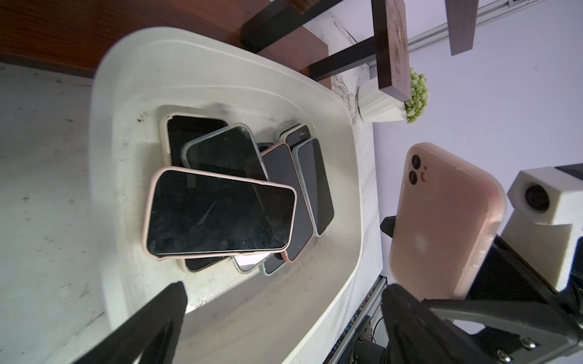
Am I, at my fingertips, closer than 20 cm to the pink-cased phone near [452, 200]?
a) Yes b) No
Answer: a
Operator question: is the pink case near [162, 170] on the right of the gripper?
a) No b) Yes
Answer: a
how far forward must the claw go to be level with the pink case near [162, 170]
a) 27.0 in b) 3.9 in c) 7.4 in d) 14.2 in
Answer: b
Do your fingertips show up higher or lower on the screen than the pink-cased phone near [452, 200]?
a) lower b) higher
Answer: a
